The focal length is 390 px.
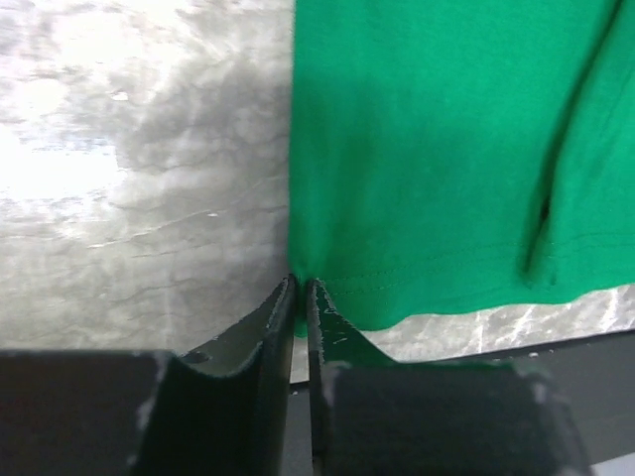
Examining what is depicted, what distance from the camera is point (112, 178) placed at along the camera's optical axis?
0.119m

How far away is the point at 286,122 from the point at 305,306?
0.199ft

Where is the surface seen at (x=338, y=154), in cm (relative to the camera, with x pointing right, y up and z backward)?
(0.8, 3.1, -13.7)

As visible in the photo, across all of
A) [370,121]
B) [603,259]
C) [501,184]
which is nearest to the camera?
[370,121]

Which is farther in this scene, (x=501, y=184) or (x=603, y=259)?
(x=603, y=259)

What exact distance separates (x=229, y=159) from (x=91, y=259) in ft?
0.184

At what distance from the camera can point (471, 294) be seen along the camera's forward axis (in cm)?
18.0

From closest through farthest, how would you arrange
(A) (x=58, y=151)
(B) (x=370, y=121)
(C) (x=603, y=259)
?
(A) (x=58, y=151)
(B) (x=370, y=121)
(C) (x=603, y=259)

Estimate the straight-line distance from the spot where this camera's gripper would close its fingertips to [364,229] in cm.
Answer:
3.3

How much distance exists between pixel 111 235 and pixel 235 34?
0.243ft

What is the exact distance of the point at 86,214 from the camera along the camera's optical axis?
0.121 m

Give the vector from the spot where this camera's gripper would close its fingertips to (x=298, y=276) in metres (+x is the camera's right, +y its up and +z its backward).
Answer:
(-0.001, 0.004, -0.001)

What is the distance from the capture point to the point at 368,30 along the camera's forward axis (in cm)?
12.2

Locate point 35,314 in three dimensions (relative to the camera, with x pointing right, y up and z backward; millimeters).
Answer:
(-94, -25, -128)

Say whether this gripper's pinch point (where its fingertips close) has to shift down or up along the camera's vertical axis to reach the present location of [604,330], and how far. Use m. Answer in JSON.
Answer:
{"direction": "down", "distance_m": 0.036}

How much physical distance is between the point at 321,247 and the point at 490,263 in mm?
83

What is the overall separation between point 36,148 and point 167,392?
11.1 cm

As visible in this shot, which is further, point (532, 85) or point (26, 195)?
point (532, 85)

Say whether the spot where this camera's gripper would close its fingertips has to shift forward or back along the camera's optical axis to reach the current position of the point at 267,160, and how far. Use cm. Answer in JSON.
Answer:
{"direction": "back", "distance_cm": 1.8}

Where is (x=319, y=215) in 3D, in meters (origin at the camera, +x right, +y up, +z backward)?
(0.001, 0.009, -0.144)

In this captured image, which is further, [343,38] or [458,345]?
[458,345]

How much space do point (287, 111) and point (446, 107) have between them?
0.197ft

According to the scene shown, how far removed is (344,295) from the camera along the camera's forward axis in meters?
0.158

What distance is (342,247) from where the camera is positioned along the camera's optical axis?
15.2 cm

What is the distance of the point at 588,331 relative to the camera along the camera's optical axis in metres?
0.225

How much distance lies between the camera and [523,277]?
186mm

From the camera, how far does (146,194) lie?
4.87 inches
